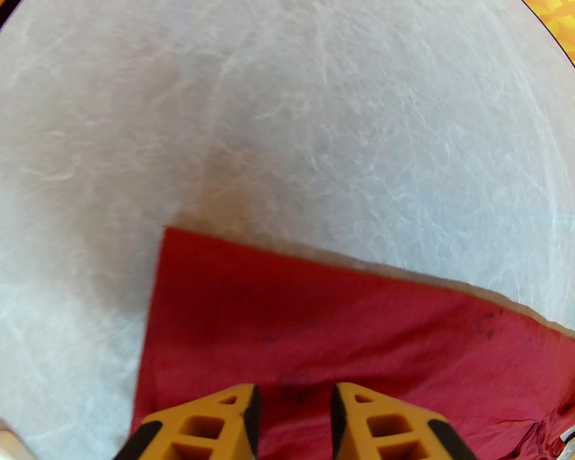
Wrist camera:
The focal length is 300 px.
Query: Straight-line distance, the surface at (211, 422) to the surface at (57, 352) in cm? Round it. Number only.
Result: 10
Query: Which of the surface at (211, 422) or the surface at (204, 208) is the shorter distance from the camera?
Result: surface at (211, 422)
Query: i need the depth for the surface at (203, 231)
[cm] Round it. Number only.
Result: 12
